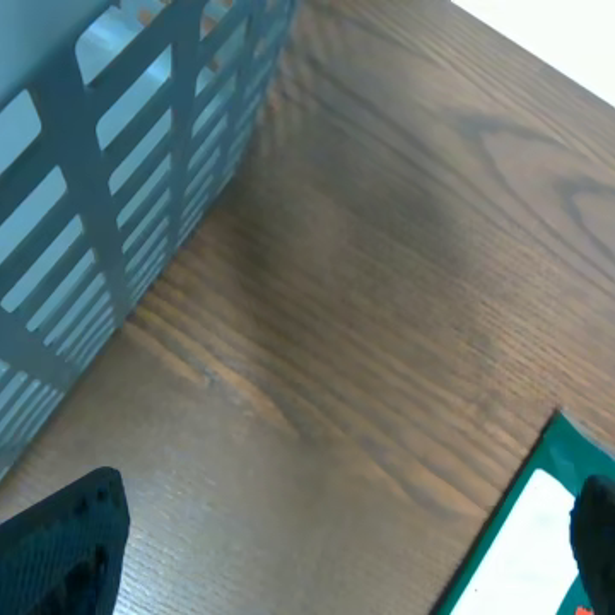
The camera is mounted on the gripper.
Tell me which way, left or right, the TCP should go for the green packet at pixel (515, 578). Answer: right
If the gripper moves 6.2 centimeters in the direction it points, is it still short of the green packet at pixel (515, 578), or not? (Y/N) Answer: Y
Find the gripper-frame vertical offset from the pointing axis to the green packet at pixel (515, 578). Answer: down by 20.9 centimeters
